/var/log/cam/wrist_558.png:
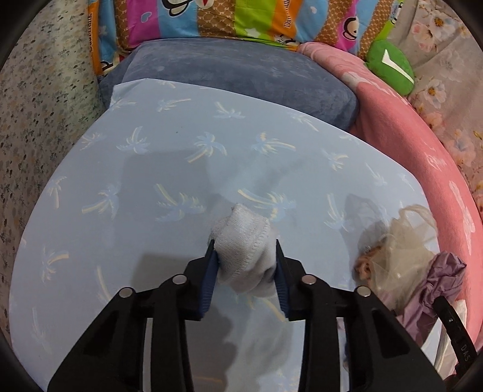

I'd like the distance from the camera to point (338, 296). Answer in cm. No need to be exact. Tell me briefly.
The z-distance from the camera to point (338, 296) is 7 cm.
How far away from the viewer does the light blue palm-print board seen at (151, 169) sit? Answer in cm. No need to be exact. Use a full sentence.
Measured from the camera, the light blue palm-print board seen at (151, 169) is 17 cm away.
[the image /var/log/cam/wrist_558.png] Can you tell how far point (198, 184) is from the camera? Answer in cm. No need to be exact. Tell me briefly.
Along the camera's viewing axis, point (198, 184) is 17 cm out.
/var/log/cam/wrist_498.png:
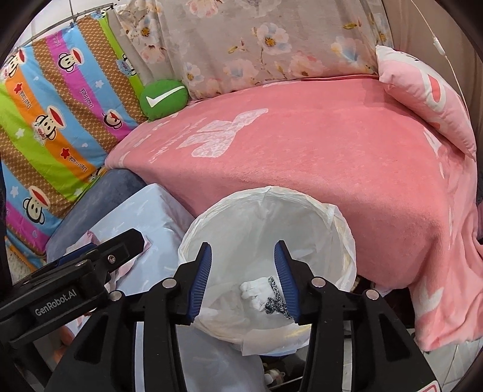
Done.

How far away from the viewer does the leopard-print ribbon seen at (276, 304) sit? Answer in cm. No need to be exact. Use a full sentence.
The camera is separated from the leopard-print ribbon seen at (276, 304) by 38 cm.
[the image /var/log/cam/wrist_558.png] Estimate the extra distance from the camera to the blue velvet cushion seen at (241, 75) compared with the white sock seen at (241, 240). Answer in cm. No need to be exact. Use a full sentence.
Compared with the white sock seen at (241, 240), the blue velvet cushion seen at (241, 75) is farther from the lens by 26 cm.
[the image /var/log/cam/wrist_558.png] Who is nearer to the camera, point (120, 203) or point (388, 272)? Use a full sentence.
Comparing how far point (120, 203) and point (388, 272) are from the camera, the nearer is point (388, 272).
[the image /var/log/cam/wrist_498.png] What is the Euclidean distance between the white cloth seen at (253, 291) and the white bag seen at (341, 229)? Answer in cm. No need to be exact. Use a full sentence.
The white cloth seen at (253, 291) and the white bag seen at (341, 229) are 29 cm apart.
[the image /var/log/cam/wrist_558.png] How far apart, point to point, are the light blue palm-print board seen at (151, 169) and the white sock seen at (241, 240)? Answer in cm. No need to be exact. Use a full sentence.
As the crow flies, the light blue palm-print board seen at (151, 169) to the white sock seen at (241, 240) is 13 cm.
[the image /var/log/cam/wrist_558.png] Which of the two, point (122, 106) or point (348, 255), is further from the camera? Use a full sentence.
Of the pair point (122, 106) and point (348, 255), the one farther out is point (122, 106).
